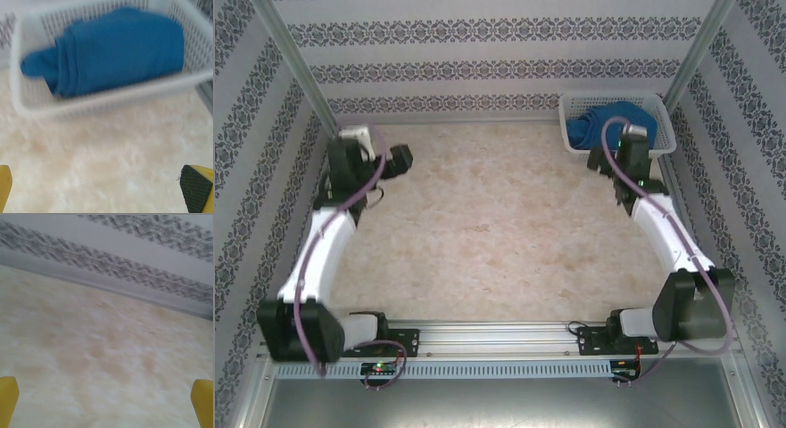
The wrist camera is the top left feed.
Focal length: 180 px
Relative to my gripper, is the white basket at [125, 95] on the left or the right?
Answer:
The answer is right.
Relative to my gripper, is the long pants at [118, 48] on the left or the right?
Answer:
The answer is right.
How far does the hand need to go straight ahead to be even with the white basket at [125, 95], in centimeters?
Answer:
The white basket at [125, 95] is 16.8 centimeters ahead.
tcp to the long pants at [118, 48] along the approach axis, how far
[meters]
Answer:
0.246 meters in the pointing direction.
